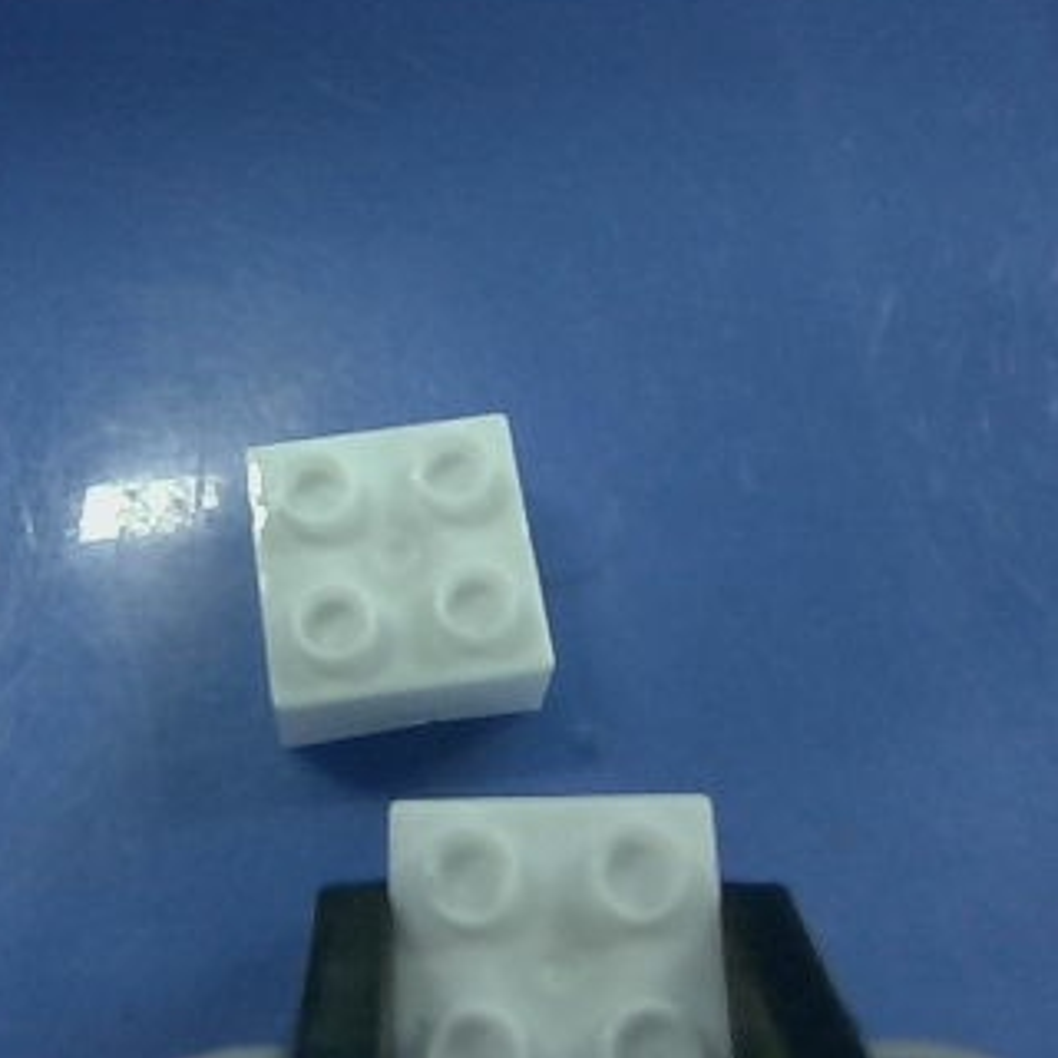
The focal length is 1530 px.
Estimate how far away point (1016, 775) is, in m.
0.19
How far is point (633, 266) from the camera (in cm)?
21.5
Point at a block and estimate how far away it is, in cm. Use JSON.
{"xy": [401, 593], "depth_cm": 17.4}
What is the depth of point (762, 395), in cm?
20.8
